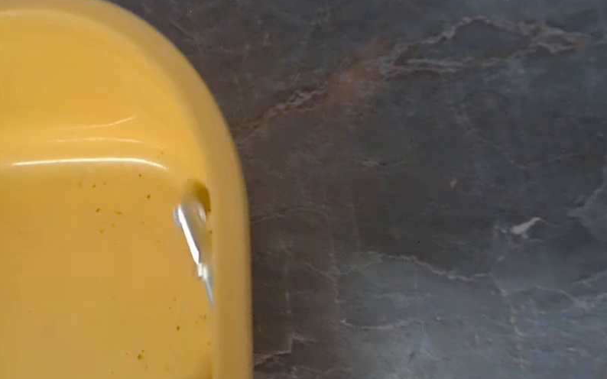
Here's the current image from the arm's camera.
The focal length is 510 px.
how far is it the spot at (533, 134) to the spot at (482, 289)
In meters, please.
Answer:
The actual distance between the spot at (533, 134) and the spot at (482, 289) is close to 0.04 meters.
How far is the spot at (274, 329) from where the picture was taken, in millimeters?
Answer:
The estimated depth of the spot at (274, 329) from the camera is 157 millimeters.
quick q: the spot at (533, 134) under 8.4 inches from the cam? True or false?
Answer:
true
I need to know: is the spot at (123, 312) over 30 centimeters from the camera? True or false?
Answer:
false
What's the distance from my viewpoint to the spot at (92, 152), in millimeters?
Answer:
Measured from the camera, the spot at (92, 152) is 150 millimeters away.
